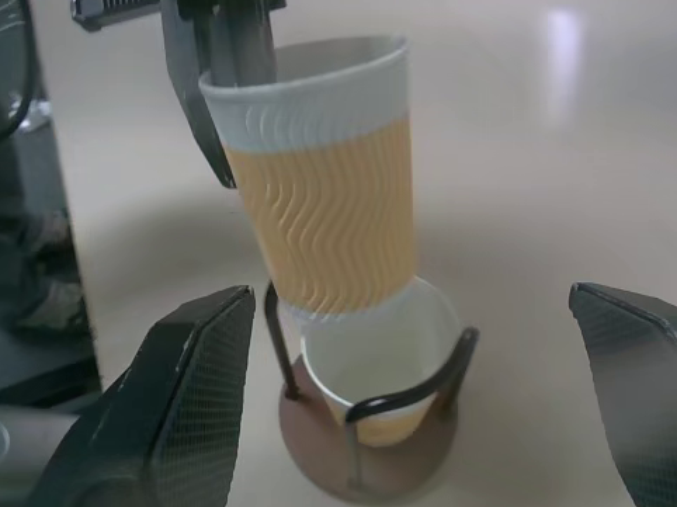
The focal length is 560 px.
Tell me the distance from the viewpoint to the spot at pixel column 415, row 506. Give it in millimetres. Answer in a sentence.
I'd say 292mm.
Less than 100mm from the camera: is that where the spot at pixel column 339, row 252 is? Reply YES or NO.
NO
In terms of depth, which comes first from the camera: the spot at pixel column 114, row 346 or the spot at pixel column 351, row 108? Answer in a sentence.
It's the spot at pixel column 351, row 108.
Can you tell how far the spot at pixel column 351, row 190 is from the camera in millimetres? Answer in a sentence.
Its depth is about 173mm.
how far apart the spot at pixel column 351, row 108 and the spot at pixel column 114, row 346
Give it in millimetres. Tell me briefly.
roughly 266mm
